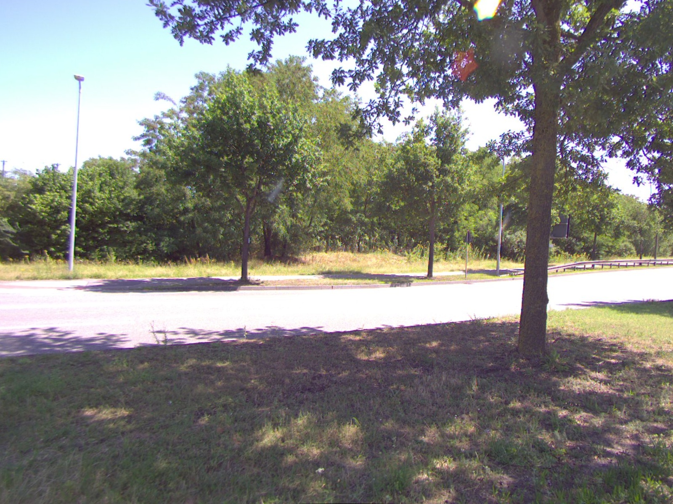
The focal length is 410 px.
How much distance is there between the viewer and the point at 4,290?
44.5 feet

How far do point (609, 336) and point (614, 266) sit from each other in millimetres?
37131

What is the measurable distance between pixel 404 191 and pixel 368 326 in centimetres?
1797

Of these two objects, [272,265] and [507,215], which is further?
[507,215]

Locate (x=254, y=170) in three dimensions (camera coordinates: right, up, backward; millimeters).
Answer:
(-3347, 3210, -17139)

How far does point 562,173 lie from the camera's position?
7603 mm

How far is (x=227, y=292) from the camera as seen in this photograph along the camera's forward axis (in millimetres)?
14531

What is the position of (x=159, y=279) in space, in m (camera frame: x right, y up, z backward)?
(-7.74, -1.19, -18.34)

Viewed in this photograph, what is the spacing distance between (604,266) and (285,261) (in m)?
28.1

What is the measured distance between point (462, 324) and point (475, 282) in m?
14.8

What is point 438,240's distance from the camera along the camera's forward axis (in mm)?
38107

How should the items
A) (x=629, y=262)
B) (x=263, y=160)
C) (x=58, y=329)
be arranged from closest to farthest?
(x=58, y=329) < (x=263, y=160) < (x=629, y=262)

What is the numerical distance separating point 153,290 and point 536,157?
13.4 metres

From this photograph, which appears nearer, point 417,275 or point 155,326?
point 155,326

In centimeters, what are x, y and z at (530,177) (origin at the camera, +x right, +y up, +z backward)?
(247, 91, -523)

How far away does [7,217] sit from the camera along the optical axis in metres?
23.1

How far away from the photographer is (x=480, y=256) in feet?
120

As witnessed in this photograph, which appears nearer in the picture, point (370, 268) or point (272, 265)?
point (272, 265)

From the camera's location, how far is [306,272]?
22.8 meters

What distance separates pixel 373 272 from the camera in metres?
24.3

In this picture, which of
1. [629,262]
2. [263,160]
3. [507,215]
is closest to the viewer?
[263,160]

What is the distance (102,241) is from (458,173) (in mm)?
20356

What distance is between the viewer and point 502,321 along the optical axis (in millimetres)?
8143
